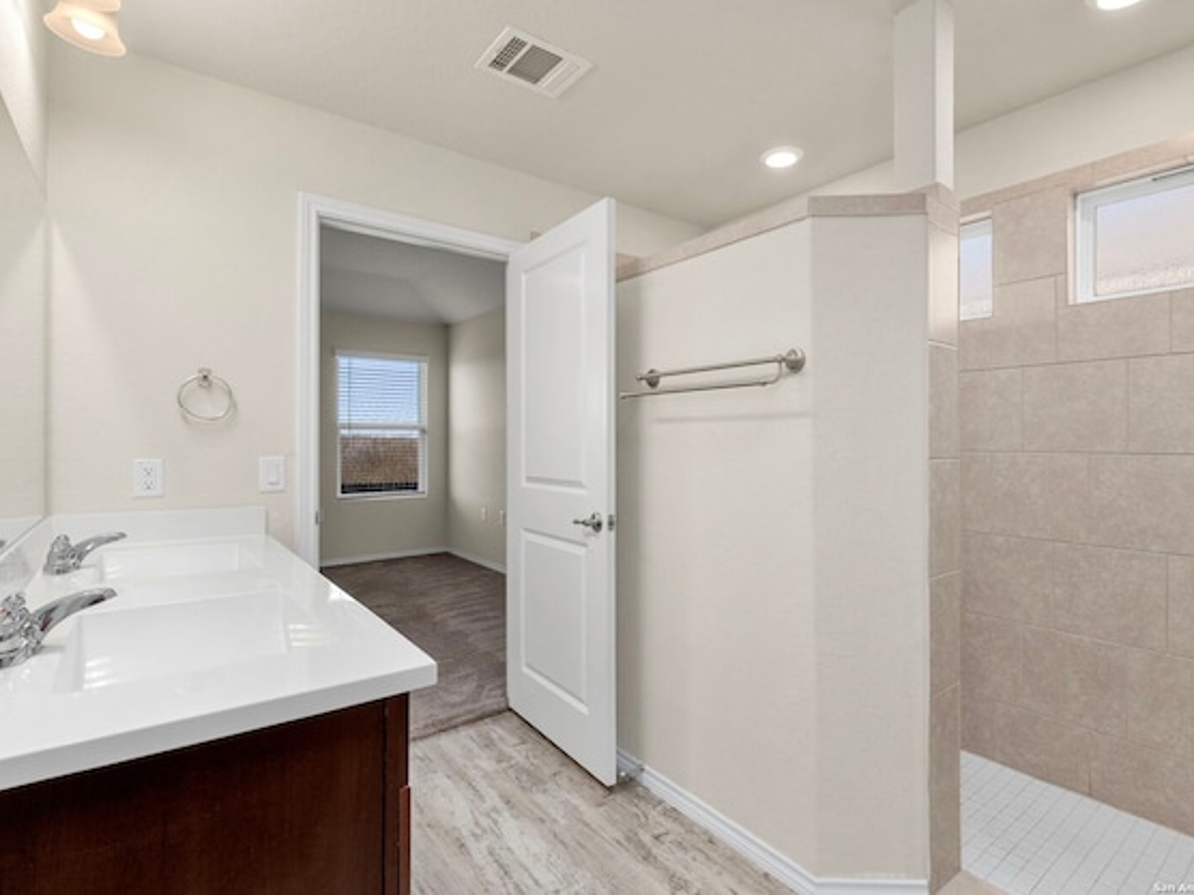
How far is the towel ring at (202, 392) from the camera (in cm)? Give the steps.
Opposite edges: (174, 397), (235, 397)
Real size ~ 20.5 cm
Size in the image = 235 - 174 = 61 px
Focal length ~ 610 px
Distance = focal length * real size / size in the image = 610 * 20.5 / 61 = 205.0 cm
